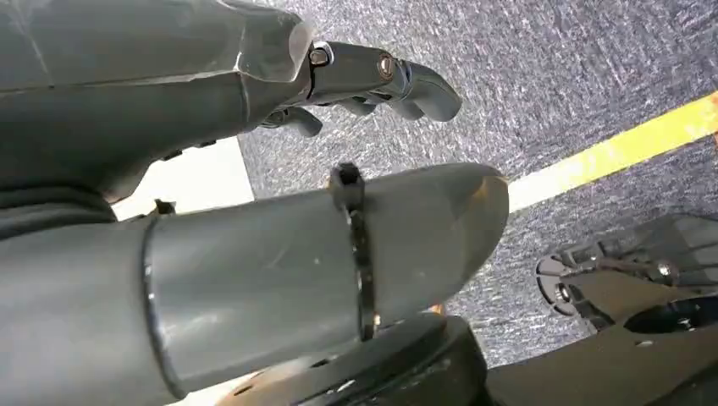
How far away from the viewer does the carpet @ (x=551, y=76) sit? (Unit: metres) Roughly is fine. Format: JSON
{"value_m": 0.52}
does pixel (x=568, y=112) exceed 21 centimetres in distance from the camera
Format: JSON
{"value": true}
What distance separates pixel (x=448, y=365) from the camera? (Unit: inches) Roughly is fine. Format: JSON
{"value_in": 4}
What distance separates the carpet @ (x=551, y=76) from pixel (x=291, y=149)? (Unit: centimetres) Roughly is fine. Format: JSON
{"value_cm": 64}
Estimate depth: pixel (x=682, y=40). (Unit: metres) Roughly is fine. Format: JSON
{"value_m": 0.42}
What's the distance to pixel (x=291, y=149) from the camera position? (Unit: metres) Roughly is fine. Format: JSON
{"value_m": 0.95}
